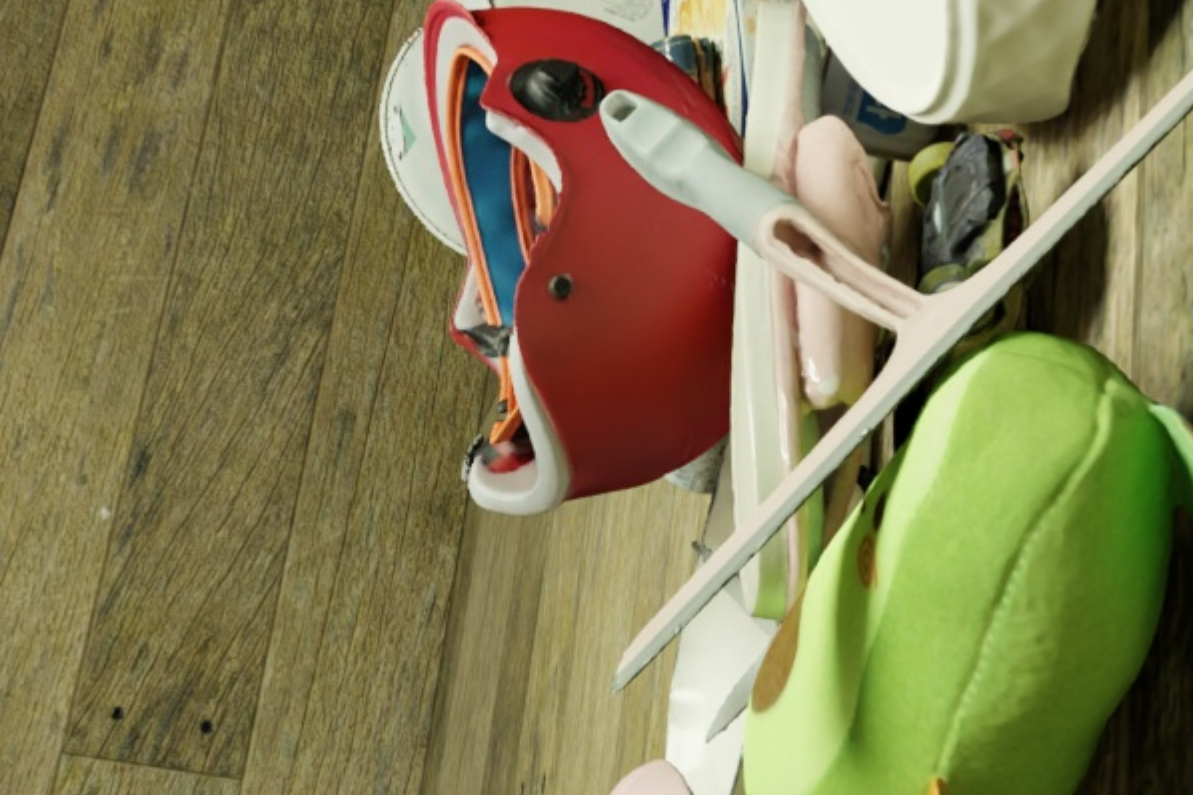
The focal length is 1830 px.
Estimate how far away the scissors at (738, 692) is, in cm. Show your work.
Edges: (852, 456), (715, 739)
Physical size parallel to the image plane: about 12.1 cm
Apparent size = sqrt((852 - 715)^2 + (739 - 456)^2) = 314 px
Distance = focal length * physical size / apparent size = 1830 * 12.1 / 314 = 70.5 cm
